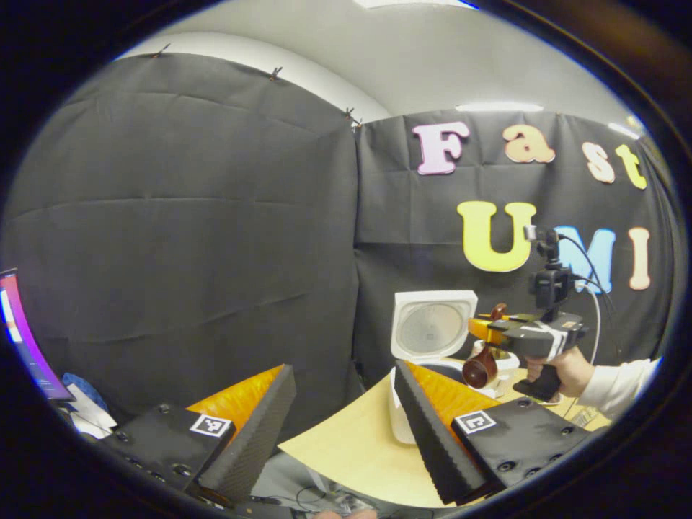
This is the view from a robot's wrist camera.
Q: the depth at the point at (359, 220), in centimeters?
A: 121.0
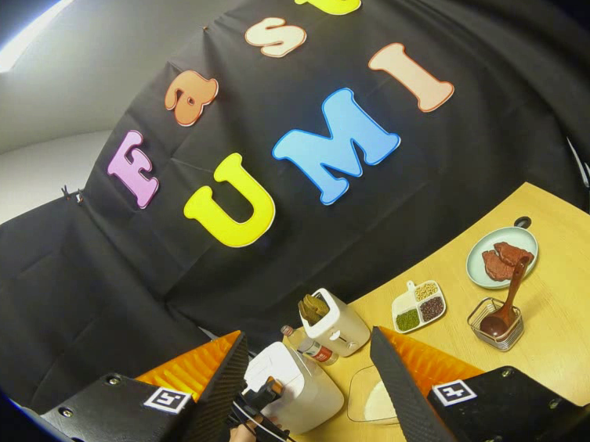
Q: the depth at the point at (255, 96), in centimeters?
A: 76.6
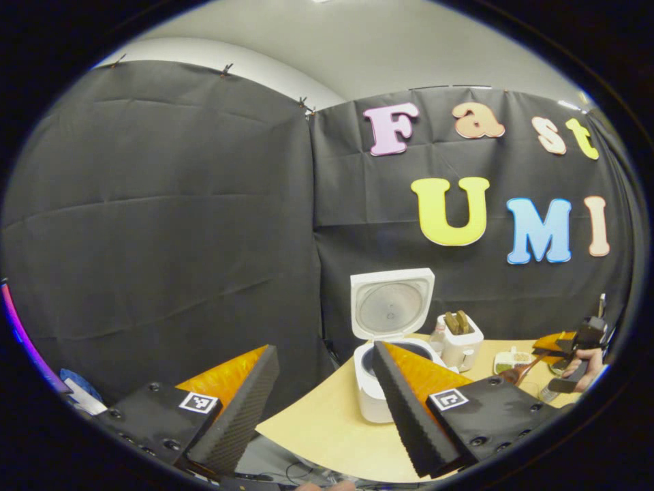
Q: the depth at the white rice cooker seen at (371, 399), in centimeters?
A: 37.3
